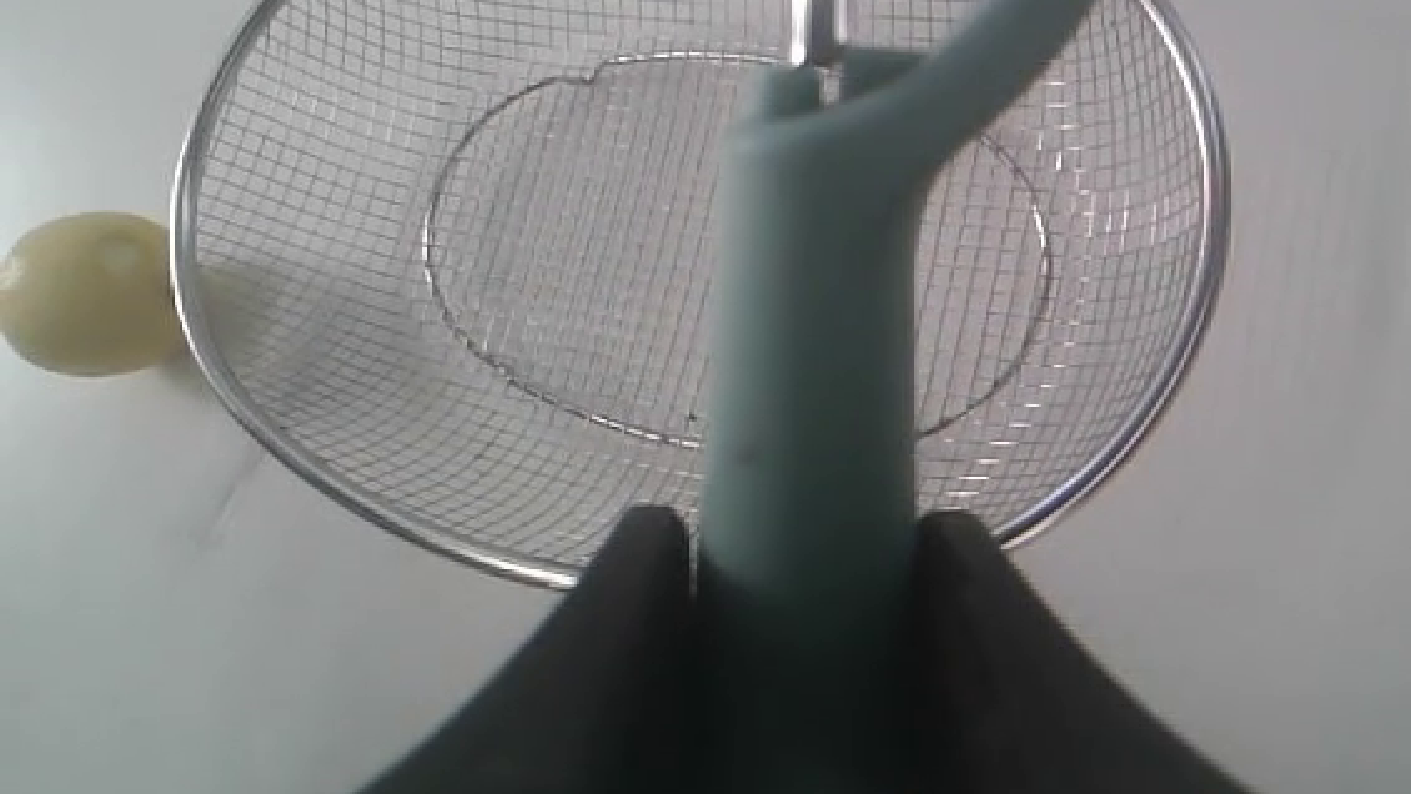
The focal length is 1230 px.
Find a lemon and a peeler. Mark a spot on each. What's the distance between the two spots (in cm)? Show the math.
Lemon: pixel (91, 295), depth ≈ 40.1 cm
Peeler: pixel (810, 455), depth ≈ 10.1 cm
Offset in the image plane ≈ 22.9 cm
Depth offset = 40.1 - 10.1 = 30.0 cm
Distance = √(offset in the image plane² + depth offset²) = √(22.9² + 30.0²) = 37.7 cm
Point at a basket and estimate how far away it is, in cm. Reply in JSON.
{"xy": [1145, 415], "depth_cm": 27.1}
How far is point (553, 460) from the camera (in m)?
0.383
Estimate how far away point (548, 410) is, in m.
0.391
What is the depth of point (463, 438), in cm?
39.2
